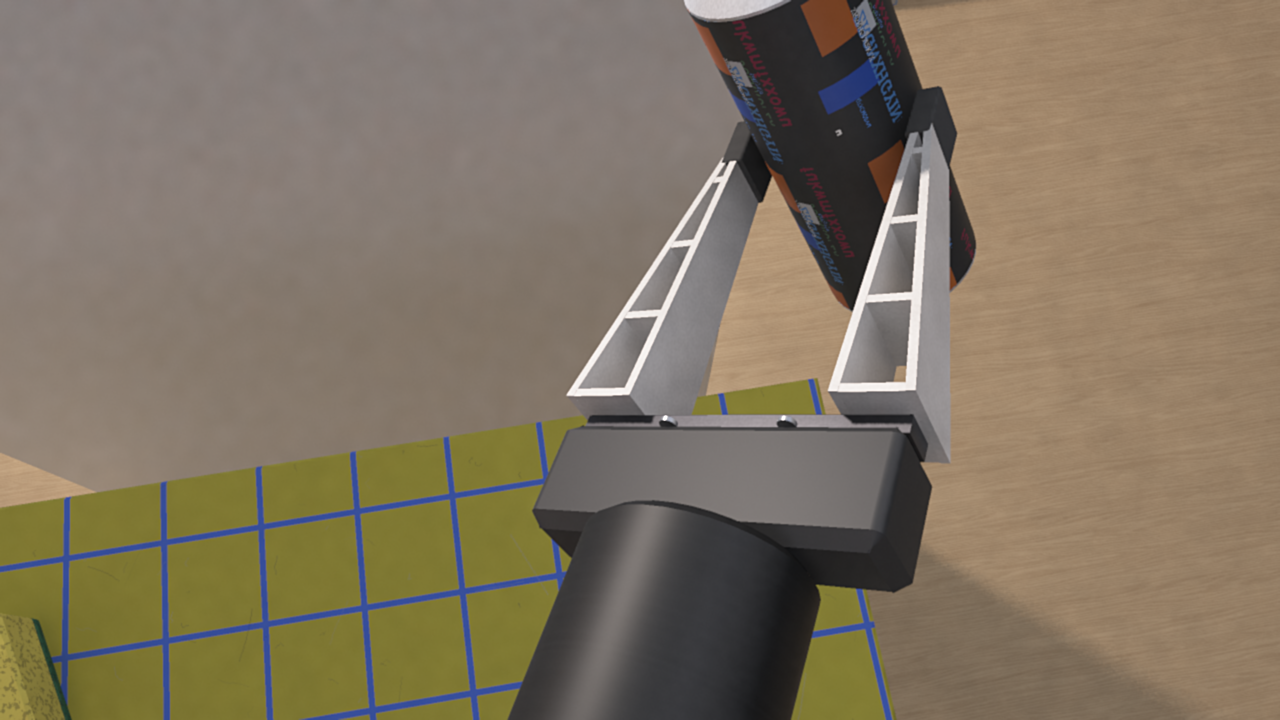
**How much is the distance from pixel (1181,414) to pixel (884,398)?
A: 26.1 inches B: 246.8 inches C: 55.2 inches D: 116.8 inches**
C

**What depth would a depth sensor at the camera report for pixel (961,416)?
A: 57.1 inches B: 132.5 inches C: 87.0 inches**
A

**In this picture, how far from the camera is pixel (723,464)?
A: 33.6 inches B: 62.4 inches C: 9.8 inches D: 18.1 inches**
C

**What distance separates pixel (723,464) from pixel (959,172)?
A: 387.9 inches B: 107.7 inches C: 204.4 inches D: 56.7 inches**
D

